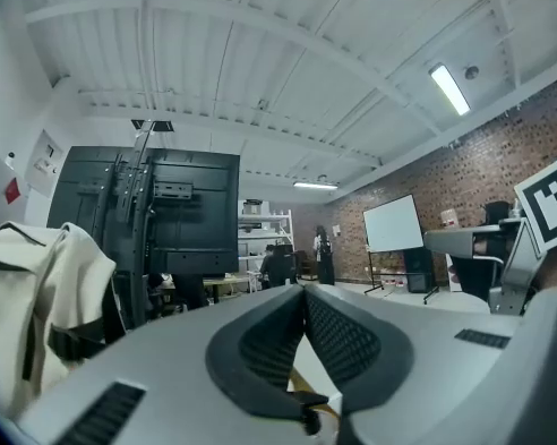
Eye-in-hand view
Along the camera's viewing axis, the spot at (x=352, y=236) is 4.46 m out.
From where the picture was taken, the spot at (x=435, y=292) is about 2.12 m away.
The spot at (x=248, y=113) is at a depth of 2.16 m.
